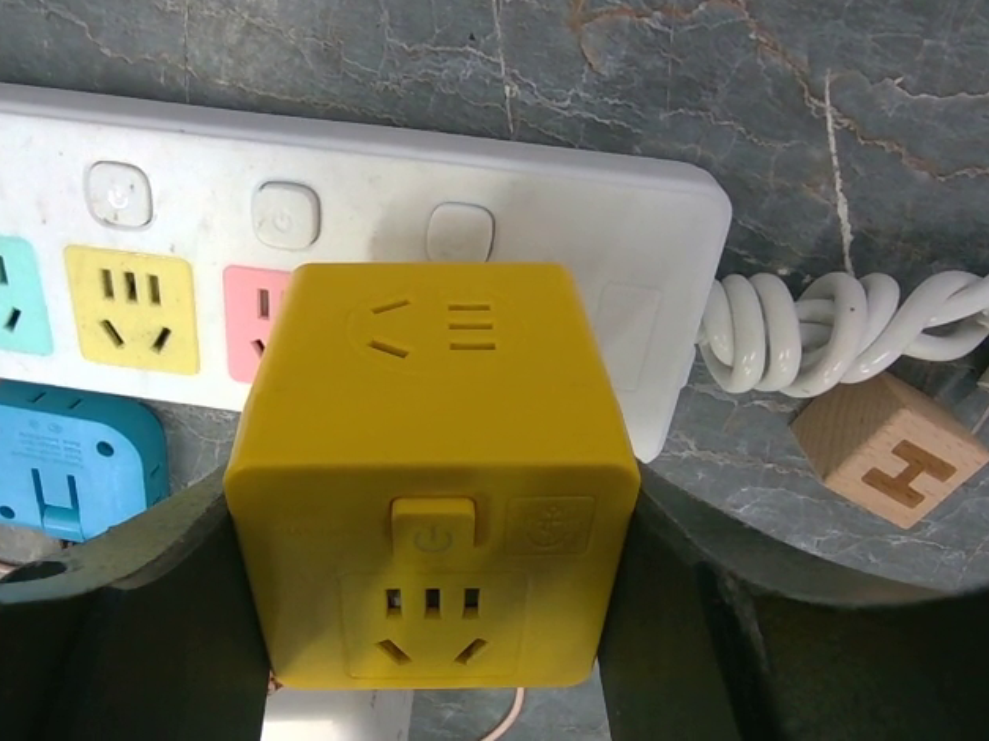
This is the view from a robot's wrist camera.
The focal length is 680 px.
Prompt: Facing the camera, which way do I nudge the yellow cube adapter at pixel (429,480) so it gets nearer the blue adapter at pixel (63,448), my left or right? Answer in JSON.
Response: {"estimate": "right"}

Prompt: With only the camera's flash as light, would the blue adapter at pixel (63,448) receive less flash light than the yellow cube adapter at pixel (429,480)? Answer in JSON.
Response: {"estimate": "yes"}

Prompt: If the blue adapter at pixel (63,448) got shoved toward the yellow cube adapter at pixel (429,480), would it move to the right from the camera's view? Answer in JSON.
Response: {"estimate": "yes"}

